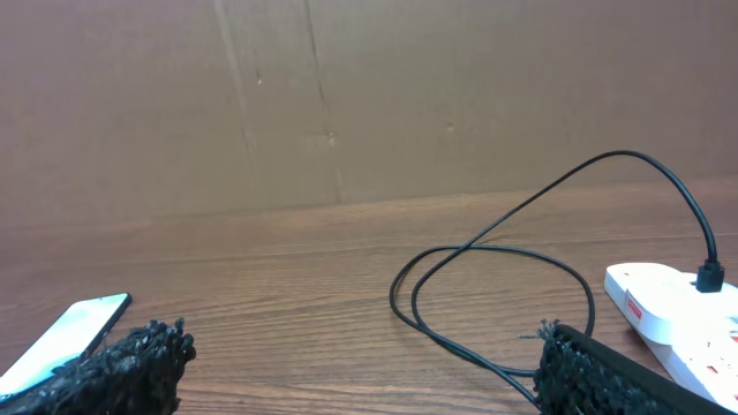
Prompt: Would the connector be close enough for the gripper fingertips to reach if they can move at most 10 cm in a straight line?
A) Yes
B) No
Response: B

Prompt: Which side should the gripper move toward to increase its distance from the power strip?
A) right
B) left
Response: B

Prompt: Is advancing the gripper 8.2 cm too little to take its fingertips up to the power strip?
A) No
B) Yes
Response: B

